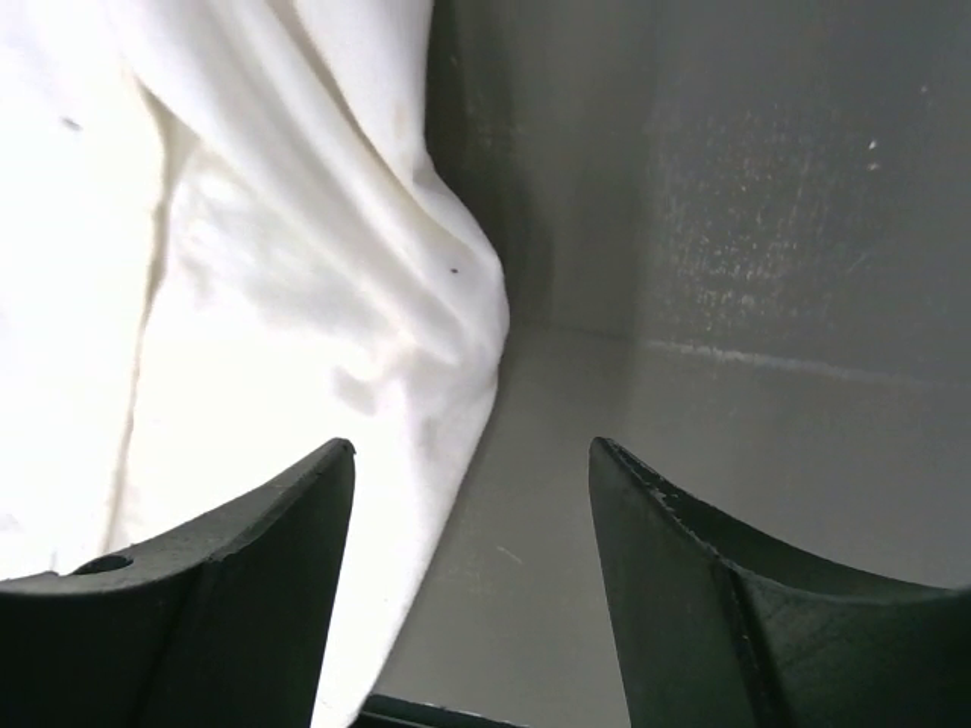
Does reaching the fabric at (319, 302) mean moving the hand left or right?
Left
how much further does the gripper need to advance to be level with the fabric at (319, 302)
5.6 centimeters
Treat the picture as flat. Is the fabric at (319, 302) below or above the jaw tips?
Above
